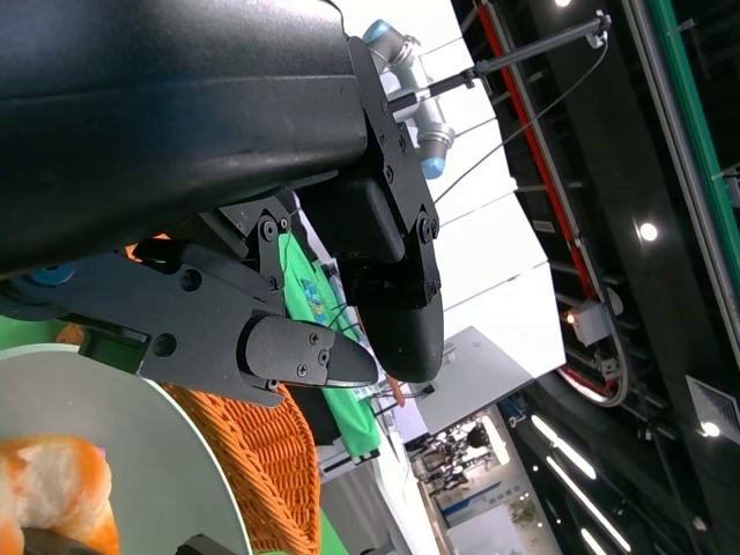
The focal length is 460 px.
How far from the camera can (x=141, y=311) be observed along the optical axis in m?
0.083

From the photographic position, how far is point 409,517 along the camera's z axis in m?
1.242

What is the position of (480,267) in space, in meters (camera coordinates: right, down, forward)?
(0.457, -0.050, 2.017)

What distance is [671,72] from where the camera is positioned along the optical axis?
2.405m

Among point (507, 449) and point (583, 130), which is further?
point (507, 449)

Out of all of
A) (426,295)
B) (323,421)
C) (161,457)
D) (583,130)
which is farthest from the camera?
(583,130)

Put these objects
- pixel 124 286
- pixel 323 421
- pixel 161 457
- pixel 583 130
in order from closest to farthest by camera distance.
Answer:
pixel 124 286 < pixel 161 457 < pixel 323 421 < pixel 583 130

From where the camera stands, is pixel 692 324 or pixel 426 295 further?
pixel 692 324

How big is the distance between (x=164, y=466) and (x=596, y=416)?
6.159 m

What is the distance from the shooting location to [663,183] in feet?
10.570

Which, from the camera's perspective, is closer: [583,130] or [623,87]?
[623,87]

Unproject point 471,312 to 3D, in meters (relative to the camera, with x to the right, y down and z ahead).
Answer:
(0.429, 0.156, 2.084)

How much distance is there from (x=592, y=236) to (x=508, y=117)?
67.57 inches

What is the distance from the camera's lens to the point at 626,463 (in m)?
5.045

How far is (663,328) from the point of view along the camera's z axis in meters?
4.118

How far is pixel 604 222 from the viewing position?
4276mm

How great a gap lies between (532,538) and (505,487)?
0.677 metres

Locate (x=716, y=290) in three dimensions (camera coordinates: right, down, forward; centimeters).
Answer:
(223.8, 7.8, 294.6)

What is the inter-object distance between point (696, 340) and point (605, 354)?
1.442 m

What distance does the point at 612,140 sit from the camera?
134.85 inches

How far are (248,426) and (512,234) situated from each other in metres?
1.719

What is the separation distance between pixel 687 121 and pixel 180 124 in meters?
3.175

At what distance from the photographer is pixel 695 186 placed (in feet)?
8.811
